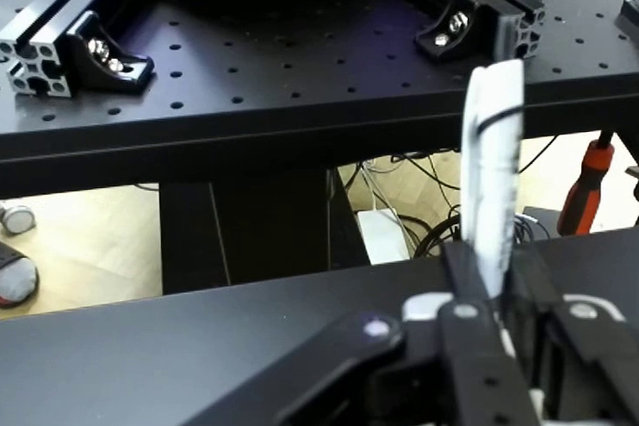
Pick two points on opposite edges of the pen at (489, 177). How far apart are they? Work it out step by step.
Real span ≈ 1.5 cm
Endpoints: (461, 175), (518, 179)
Span in the image = √((518 - 461)² + (179 - 175)²) = 57 px
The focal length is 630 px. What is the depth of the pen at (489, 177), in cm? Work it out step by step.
Distance from the camera = focal length × real span / span in the image = 630 × 1.5 / 57 = 16.6 cm
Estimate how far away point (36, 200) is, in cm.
144.2
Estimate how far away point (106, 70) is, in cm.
31.7
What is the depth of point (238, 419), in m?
0.10
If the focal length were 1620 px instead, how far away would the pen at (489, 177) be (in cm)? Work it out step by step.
Distance from the camera = focal length × real span / span in the image = 1620 × 1.5 / 57 = 42.6 cm
